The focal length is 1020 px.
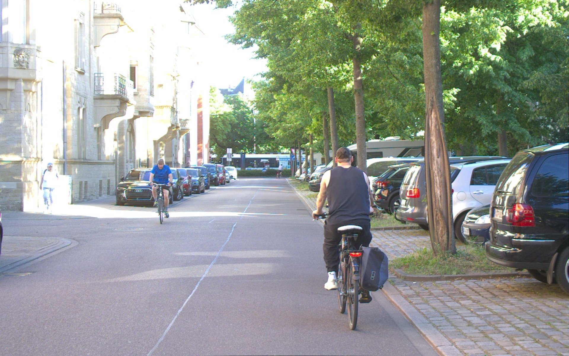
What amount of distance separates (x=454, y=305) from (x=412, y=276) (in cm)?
243

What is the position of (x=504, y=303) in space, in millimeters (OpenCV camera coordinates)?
(2465, 1426, 11293)

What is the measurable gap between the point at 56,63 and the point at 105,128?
8.78 meters

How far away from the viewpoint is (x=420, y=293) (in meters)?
12.5

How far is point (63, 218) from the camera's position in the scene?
99.9ft

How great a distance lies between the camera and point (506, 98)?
3516 cm

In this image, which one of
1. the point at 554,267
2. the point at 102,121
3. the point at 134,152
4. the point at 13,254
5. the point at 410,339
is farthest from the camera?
the point at 134,152

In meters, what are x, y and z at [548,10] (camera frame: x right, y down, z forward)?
(8.44, -5.17, 32.26)

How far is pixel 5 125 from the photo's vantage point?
32.9m

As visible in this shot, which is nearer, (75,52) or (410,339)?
(410,339)

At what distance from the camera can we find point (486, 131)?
39.0 meters

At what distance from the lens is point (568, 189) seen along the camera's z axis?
37.1 feet

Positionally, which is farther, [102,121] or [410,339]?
[102,121]

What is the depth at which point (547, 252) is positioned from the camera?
11.3 meters

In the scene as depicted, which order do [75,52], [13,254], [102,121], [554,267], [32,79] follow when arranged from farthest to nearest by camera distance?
[102,121] > [75,52] > [32,79] > [13,254] > [554,267]

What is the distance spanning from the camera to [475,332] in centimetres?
943

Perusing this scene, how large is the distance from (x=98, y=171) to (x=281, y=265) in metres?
28.2

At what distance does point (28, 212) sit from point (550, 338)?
81.7 feet

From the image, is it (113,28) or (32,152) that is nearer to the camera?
(32,152)

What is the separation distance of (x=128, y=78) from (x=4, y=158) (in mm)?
20781

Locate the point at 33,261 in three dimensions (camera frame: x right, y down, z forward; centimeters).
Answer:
(-416, 145, 1698)

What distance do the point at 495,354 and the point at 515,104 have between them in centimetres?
2737

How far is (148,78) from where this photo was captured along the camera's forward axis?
54323 millimetres
